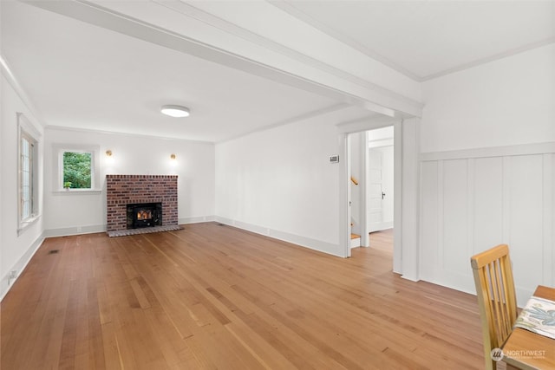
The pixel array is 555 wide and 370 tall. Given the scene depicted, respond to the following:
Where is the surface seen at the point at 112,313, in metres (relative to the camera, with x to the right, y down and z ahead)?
(-1.62, 1.26, 2.46)

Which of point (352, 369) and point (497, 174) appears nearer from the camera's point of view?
point (352, 369)

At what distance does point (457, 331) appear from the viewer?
2.13 meters

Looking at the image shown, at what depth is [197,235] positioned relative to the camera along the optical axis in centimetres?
608

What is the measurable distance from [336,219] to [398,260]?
1165 millimetres

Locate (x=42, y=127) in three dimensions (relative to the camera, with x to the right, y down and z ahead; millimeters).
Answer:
(-5192, -1262, 5504)

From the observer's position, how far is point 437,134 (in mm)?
3129

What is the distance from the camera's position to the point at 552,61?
2361 mm

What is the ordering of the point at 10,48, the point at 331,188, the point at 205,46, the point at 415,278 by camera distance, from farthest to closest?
the point at 331,188 → the point at 415,278 → the point at 10,48 → the point at 205,46

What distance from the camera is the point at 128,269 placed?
12.0 feet

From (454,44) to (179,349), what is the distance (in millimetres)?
3659

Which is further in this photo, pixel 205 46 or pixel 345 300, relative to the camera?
pixel 345 300

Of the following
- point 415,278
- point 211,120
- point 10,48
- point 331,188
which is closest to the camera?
point 10,48

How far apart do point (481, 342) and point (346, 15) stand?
9.32ft

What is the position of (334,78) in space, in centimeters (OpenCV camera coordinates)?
(52, -98, 229)

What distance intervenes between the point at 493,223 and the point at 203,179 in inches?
284

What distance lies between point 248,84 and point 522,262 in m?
3.66

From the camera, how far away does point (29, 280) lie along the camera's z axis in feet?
10.8

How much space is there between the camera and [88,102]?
416cm

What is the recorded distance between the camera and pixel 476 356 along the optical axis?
1.81 metres

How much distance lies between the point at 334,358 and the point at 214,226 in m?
5.86

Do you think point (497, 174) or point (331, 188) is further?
point (331, 188)

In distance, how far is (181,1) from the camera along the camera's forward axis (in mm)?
1458
